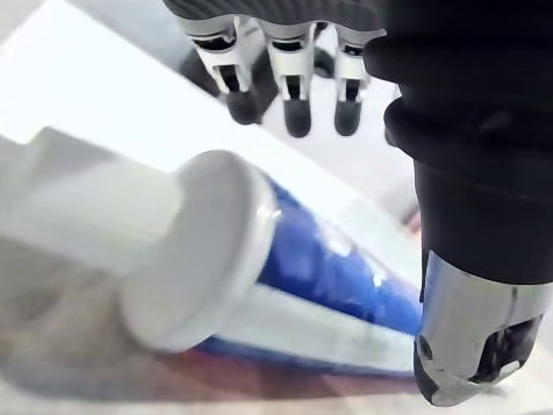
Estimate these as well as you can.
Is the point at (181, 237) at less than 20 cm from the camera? Yes
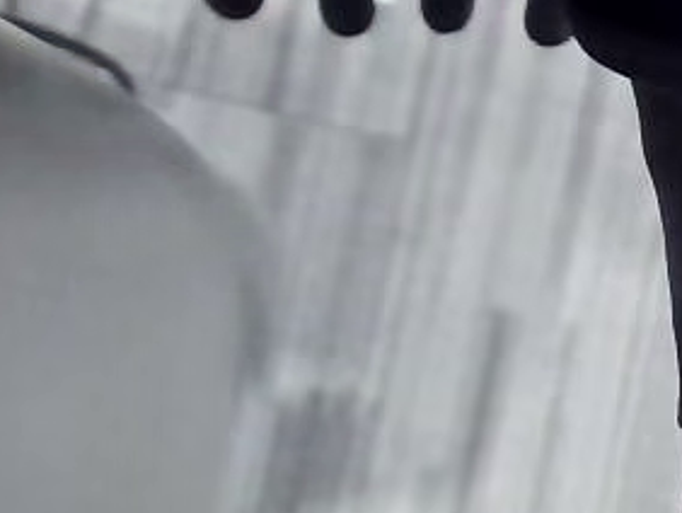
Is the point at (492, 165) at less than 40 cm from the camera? No
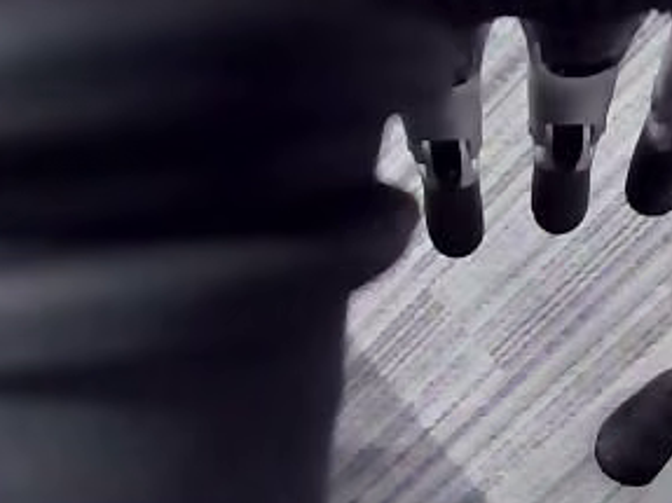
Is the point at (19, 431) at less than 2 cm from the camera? No
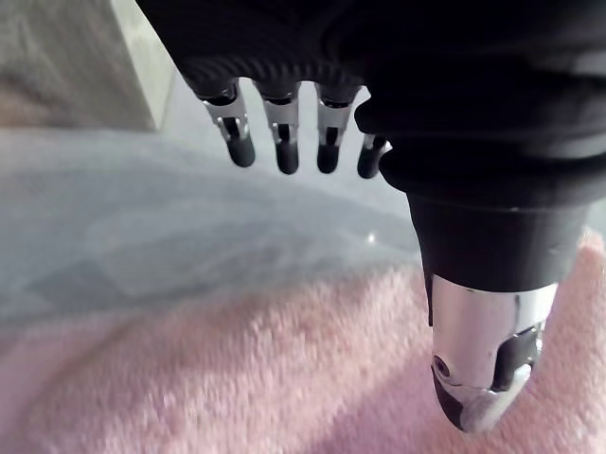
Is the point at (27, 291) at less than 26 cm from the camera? Yes
